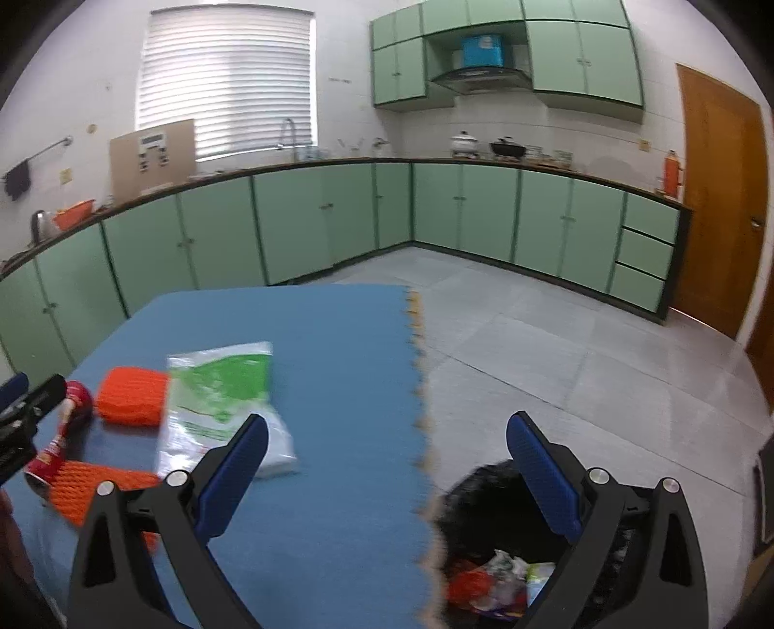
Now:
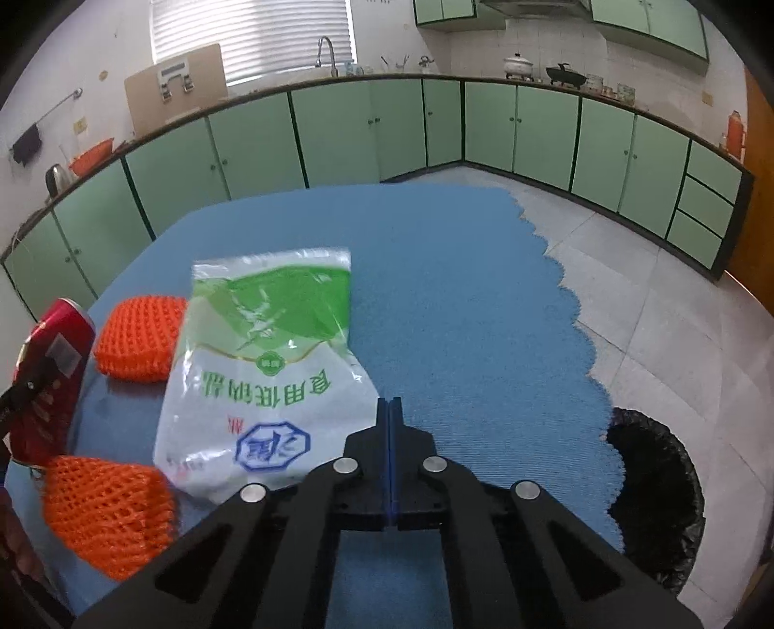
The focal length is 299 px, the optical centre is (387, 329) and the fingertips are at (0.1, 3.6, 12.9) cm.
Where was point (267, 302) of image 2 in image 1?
[218, 380]
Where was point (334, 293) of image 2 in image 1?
[261, 372]
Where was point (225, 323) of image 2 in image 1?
[193, 394]
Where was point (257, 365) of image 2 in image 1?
[214, 418]
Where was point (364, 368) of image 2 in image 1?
[280, 417]
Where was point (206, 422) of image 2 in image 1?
[186, 449]
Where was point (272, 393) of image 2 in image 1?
[220, 432]
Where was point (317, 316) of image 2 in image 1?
[249, 387]
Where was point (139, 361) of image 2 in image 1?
[132, 409]
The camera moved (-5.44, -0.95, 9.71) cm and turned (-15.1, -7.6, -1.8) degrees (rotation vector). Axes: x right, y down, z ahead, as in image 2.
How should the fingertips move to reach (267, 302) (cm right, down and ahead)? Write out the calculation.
Same point in image 1: (218, 380)
Lens distortion: too large to triangulate
Depth by eye ≈ 17.7 cm
Right of the camera ≈ -7.6 cm
Down from the camera ≈ -1.7 cm
From the fingertips = (right, down, depth) − fingertips = (-7.6, -1.7, 17.7) − (0.1, 3.6, 12.9) = (-7.7, -5.3, 4.8) cm
Would the fingertips close on that exact spot? no
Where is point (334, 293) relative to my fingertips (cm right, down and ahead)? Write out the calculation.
Same point in image 1: (261, 372)
Lens distortion: too large to triangulate
Depth by eye ≈ 17.9 cm
Right of the camera = (x − centre x) × depth ÷ focal length = (334 − 387) × 17.9 ÷ 299 = -3.2 cm
Down from the camera = (y − centre y) × depth ÷ focal length = (293 − 329) × 17.9 ÷ 299 = -2.2 cm
From the fingertips = (right, down, depth) − fingertips = (-3.2, -2.2, 17.9) − (0.1, 3.6, 12.9) = (-3.3, -5.8, 5.0) cm
Would the fingertips close on that exact spot? no
